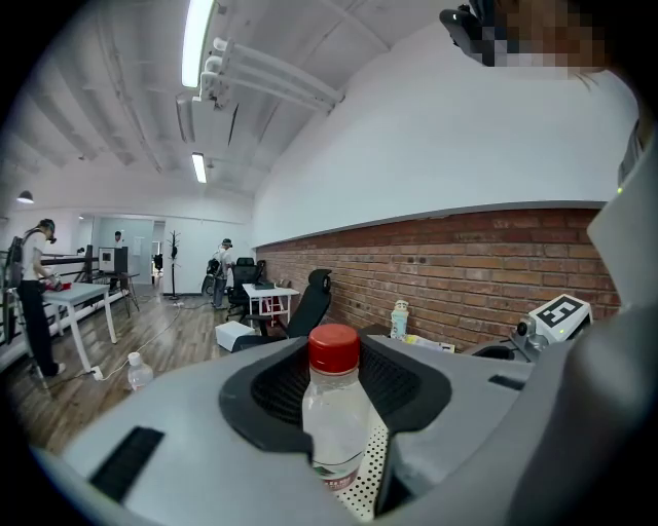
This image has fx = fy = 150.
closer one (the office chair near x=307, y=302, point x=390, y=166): Point x=390, y=166
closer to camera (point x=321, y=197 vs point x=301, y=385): Point x=301, y=385
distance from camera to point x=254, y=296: 1.6 m
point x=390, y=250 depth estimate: 1.0 m
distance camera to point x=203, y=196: 3.5 m
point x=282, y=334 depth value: 2.2 m
